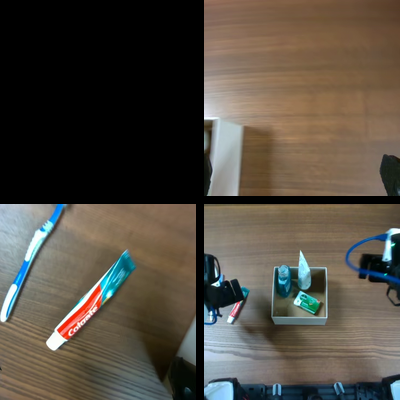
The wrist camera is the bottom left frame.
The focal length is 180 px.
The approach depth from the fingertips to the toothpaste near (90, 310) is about 11 cm.
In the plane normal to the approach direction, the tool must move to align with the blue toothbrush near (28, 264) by 6 cm to the left and 2 cm up.
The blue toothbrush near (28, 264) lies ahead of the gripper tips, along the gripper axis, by 13 cm.
